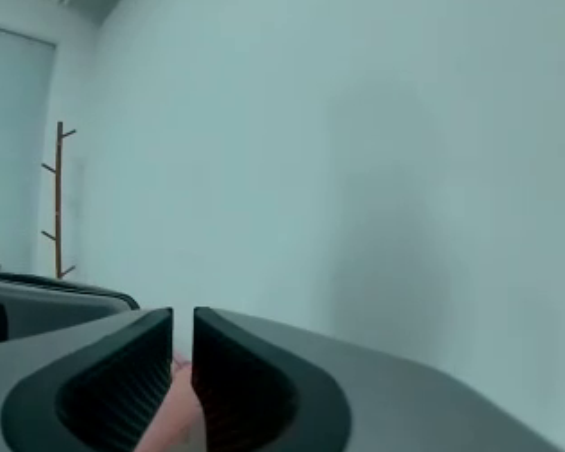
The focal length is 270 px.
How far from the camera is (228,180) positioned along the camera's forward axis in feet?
2.508

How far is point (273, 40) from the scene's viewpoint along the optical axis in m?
0.662

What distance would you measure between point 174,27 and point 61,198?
1217mm

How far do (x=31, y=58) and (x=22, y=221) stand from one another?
108.2 centimetres

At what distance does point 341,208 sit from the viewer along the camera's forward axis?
0.613 meters

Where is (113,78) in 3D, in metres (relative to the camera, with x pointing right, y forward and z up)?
(-0.894, 1.149, 0.820)

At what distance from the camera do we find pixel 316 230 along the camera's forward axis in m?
0.644

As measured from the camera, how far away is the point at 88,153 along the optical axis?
4.229 ft

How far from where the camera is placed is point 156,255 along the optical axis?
3.076 feet

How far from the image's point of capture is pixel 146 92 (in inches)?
38.47

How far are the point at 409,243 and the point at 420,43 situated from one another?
39.6cm

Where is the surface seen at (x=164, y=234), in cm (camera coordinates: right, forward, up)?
(-41.9, 91.8, -3.9)

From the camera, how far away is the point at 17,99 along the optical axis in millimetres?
971

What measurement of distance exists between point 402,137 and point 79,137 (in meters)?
1.766

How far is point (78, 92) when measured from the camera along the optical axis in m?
1.294

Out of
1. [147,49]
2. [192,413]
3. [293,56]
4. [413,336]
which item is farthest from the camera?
[147,49]

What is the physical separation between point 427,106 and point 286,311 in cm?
54.3

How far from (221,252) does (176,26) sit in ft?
3.048

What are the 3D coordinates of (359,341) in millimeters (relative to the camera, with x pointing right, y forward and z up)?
(171, 599, -246)

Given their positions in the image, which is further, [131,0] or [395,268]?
[131,0]

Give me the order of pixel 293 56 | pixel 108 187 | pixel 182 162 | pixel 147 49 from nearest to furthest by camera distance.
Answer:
pixel 293 56, pixel 182 162, pixel 147 49, pixel 108 187

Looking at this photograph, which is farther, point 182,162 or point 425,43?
point 182,162

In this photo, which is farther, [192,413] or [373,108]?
[373,108]
